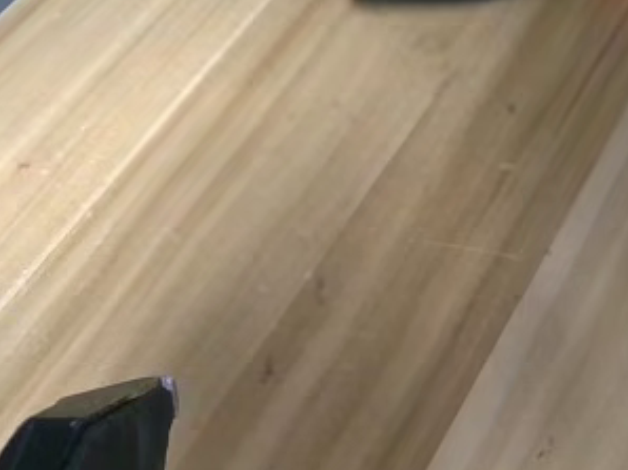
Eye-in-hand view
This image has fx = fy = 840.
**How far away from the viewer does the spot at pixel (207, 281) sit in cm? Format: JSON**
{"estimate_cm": 23.8}

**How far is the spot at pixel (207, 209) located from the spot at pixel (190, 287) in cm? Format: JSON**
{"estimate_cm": 2.7}

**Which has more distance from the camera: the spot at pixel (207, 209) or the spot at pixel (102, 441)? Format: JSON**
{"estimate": "spot at pixel (207, 209)"}

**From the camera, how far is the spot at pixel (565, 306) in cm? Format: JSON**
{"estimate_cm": 21.7}

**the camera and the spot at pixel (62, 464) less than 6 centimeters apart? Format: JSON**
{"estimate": false}

